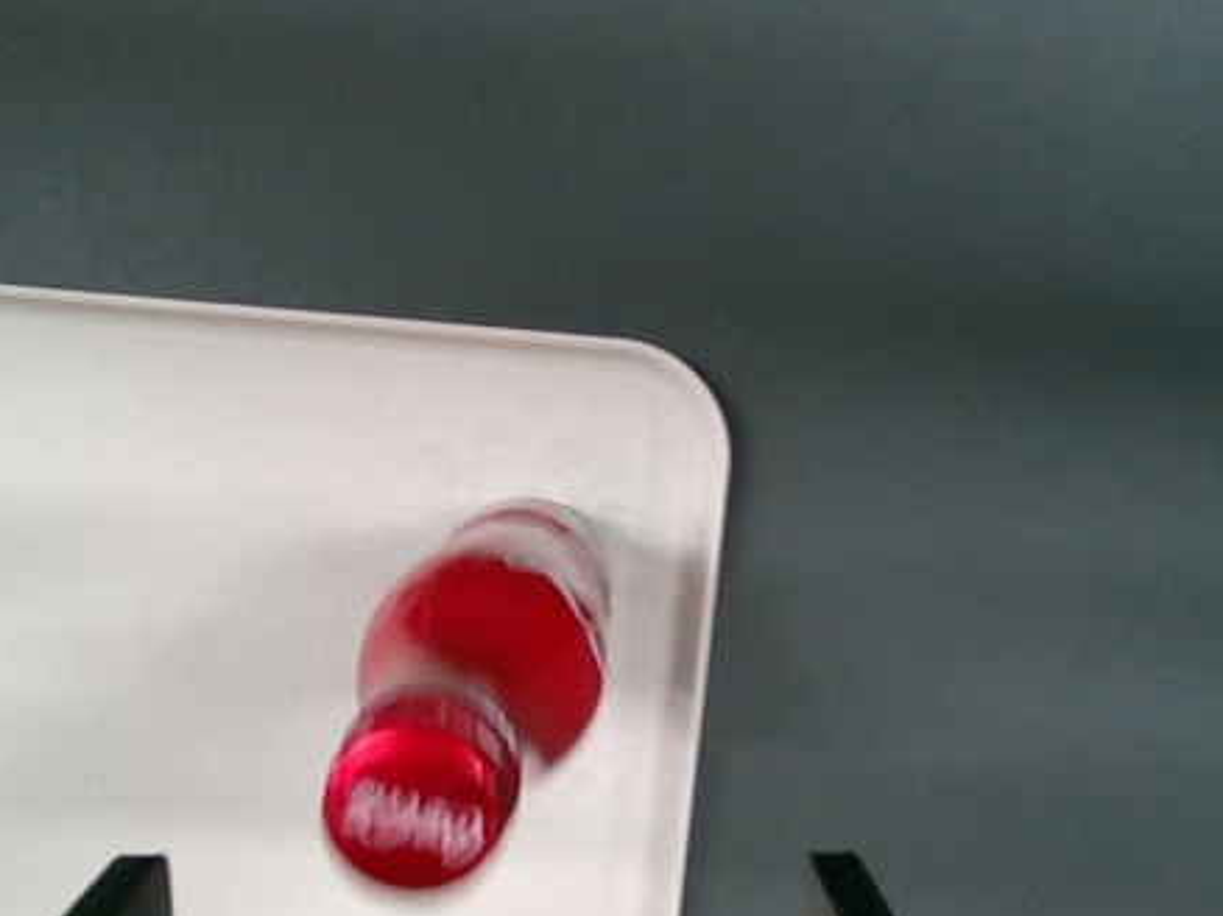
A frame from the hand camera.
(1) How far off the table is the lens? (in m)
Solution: ~0.333m
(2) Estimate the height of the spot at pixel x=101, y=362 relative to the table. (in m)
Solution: ~0.000m
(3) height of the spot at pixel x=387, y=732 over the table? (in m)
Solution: ~0.160m
